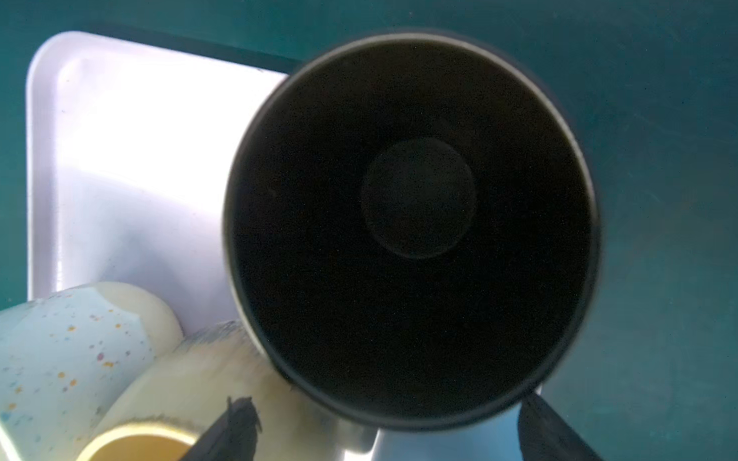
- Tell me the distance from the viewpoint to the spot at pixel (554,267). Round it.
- Depth: 4 inches.
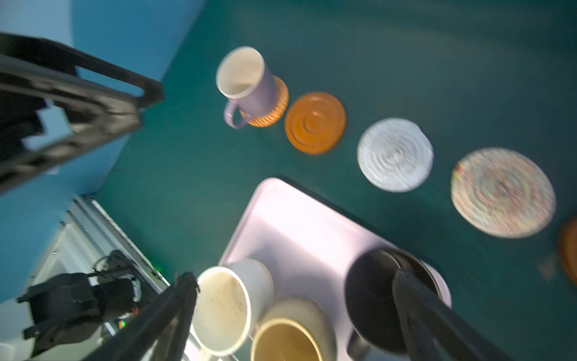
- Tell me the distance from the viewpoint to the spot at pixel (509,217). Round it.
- Depth: 10 inches.
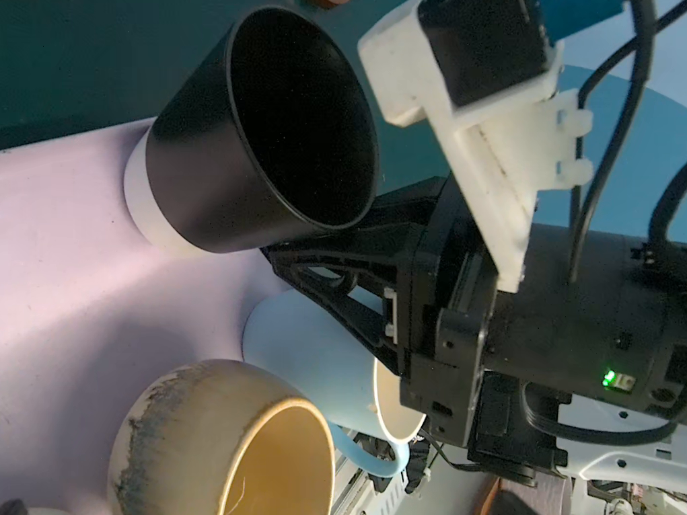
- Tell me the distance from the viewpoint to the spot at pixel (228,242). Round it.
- Depth: 8 inches.
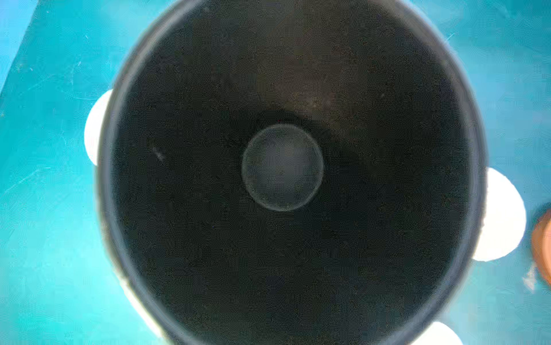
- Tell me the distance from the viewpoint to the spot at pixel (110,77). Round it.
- Depth: 12 inches.
